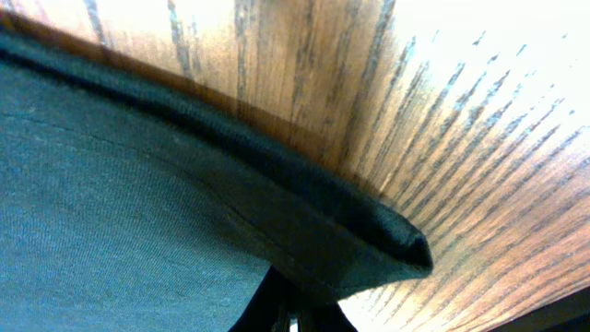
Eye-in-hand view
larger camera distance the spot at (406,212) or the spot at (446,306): the spot at (446,306)
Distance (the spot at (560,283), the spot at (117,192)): 5.4 inches
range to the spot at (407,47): 1.8 inches
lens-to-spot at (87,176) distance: 2.6 inches
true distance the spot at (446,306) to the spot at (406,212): 2.7 inches
